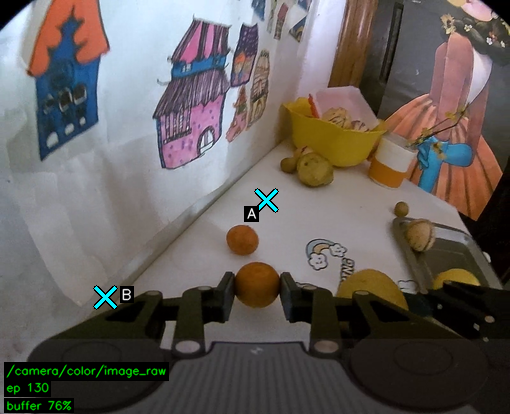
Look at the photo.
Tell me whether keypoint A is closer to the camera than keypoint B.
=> Nope.
